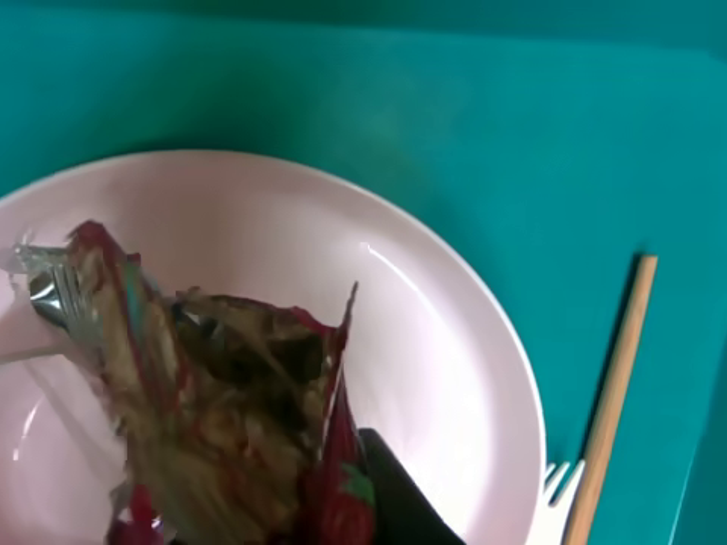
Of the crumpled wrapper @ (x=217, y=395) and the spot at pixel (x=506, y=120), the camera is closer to the crumpled wrapper @ (x=217, y=395).
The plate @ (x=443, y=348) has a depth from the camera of 13.9 cm.
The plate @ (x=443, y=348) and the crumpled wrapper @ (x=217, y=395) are 7.9 cm apart.
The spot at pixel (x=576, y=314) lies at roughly 15.7 cm from the camera.
